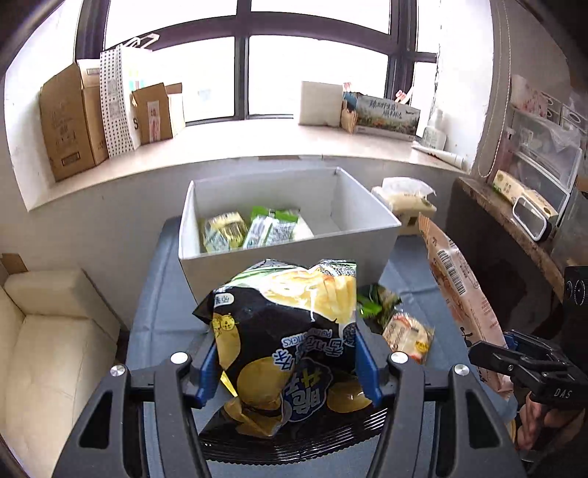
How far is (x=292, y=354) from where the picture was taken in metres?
0.081

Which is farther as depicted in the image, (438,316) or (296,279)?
(438,316)

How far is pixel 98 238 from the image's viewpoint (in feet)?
1.510

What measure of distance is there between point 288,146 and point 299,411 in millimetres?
529

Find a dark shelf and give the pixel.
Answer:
(494, 207)

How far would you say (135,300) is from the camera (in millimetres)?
645

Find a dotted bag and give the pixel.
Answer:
(114, 103)

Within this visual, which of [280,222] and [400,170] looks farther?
[400,170]

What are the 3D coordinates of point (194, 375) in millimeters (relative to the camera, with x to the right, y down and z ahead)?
(-34, 43, 67)

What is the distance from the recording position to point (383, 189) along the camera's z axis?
0.433 meters

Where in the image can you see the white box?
(273,254)

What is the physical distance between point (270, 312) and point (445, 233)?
0.871 metres

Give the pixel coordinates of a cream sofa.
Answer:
[47, 338]

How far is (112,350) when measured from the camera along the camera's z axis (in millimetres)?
597

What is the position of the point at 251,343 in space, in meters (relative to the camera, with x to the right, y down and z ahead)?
(-0.015, 0.035, 0.083)

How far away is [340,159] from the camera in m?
0.473

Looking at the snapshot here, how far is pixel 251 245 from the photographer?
34.6 cm

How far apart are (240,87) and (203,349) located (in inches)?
39.05

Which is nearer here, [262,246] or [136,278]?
[262,246]

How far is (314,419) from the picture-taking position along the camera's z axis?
0.292 ft
